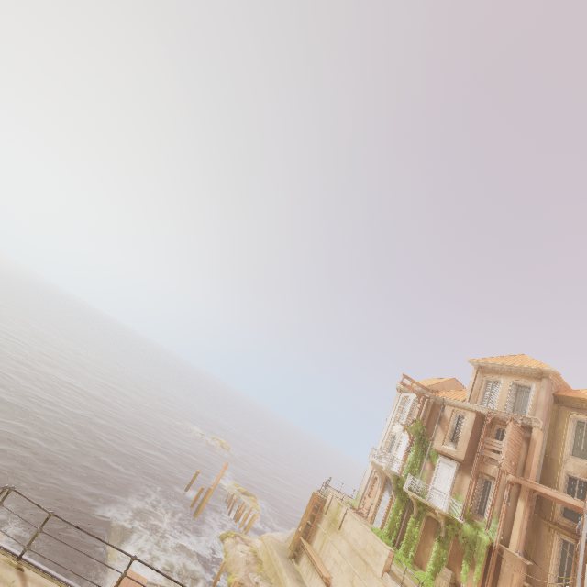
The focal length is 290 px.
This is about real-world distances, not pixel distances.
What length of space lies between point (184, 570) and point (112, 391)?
50559 mm

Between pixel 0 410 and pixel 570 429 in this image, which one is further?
pixel 0 410

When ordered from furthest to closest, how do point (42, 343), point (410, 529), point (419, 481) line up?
point (42, 343)
point (419, 481)
point (410, 529)

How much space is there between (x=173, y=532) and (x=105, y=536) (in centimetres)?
648

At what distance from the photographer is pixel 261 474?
64.5 metres

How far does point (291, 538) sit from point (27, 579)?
3017cm

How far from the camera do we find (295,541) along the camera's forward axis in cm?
2572

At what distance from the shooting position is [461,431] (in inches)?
939

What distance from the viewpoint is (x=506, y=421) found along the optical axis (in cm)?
2075

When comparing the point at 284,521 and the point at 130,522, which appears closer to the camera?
the point at 130,522

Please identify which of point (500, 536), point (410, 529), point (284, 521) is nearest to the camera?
point (500, 536)

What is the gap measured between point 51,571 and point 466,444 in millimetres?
25678

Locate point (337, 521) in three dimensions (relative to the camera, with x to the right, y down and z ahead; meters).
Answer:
(3.40, 17.81, 22.94)

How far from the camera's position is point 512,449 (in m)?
20.1

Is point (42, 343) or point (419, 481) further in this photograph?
point (42, 343)

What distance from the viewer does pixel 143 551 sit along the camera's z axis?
2034cm

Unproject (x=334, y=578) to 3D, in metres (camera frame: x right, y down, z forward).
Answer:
(2.79, 19.47, 20.06)

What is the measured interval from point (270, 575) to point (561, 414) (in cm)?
2493

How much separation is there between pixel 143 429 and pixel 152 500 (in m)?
22.3

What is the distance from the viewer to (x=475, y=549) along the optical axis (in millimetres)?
18875

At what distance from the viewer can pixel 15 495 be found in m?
20.0

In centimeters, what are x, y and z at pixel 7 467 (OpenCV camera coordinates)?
(-2161, 1315, 2220)

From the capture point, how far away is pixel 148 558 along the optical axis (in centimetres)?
1995
